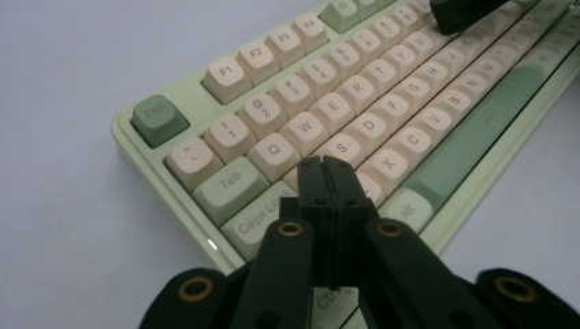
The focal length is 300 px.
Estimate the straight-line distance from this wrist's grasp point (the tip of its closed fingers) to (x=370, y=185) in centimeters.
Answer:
2.6

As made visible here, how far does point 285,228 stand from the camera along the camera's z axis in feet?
0.238

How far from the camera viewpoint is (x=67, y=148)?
160mm

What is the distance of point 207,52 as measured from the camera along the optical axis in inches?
8.04

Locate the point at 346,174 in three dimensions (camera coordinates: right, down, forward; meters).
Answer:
(0.017, 0.003, 0.091)

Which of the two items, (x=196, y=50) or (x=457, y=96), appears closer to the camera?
(x=457, y=96)

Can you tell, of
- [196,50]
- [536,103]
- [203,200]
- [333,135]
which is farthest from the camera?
[196,50]

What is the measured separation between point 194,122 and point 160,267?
6.7 cm

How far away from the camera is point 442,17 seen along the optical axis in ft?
0.558

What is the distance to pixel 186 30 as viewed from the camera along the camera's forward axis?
21.6cm

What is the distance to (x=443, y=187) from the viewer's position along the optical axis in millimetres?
127

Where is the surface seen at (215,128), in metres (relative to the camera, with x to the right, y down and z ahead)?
(-0.032, -0.016, 0.128)

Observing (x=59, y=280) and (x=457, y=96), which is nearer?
(x=59, y=280)

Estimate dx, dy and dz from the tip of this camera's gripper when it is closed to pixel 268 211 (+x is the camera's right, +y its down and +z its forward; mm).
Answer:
(-18, 11, 2)

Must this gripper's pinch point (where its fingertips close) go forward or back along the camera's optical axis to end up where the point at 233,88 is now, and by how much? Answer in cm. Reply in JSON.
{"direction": "forward", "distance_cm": 2.8}

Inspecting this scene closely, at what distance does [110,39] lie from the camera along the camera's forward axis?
0.207 metres

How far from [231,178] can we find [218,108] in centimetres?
4.1

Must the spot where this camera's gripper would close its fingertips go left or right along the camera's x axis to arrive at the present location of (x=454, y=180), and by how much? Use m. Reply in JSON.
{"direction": "right", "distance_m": 0.063}

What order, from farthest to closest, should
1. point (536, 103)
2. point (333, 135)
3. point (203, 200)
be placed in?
point (536, 103)
point (333, 135)
point (203, 200)

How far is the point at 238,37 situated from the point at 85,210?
14.8cm

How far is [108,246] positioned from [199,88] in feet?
0.278

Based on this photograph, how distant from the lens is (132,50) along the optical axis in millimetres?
202

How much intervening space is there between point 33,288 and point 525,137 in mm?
243

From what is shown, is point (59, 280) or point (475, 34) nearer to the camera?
point (59, 280)

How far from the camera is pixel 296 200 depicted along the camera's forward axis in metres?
0.089

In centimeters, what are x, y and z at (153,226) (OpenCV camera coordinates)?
(-6.5, 2.9, 14.1)

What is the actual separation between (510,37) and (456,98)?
0.243ft
